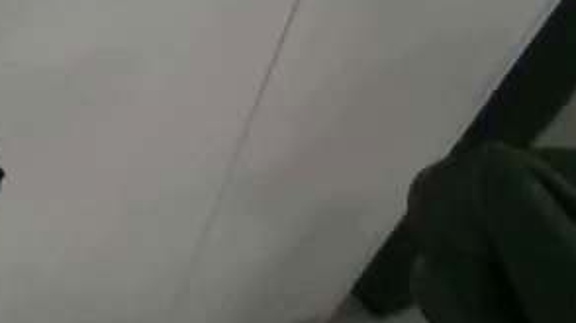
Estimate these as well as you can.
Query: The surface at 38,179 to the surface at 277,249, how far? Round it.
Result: 18 cm.
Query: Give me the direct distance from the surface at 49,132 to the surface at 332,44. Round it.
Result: 13 cm.
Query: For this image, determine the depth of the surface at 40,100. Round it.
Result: 20 cm.
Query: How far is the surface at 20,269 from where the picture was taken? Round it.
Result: 24 cm.
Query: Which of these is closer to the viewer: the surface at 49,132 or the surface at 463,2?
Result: The surface at 49,132.
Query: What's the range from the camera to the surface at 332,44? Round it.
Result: 29 cm.
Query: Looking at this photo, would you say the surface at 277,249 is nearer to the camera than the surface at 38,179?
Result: No.
